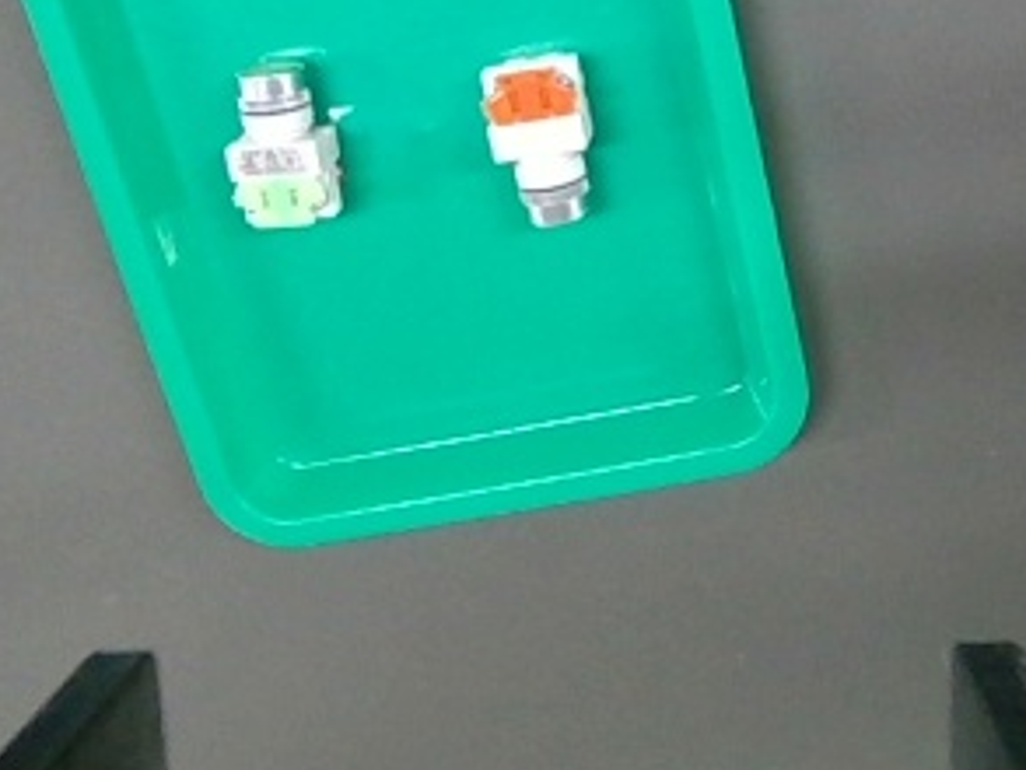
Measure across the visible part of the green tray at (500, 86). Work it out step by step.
Real span ≈ 26.2 cm
Opposite edges: (92, 188), (734, 28)
Span in the image = √((734 - 92)² + (188 - 28)²) = 662 px
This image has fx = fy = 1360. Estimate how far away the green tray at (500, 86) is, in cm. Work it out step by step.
Depth = focal length × real span / span in the image = 1360 × 26.2 / 662 = 53.8 cm
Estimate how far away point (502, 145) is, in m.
0.525
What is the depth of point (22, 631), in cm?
64.4
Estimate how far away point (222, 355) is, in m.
0.578
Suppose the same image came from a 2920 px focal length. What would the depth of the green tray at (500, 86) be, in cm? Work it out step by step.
Depth = focal length × real span / span in the image = 2920 × 26.2 / 662 = 115.6 cm
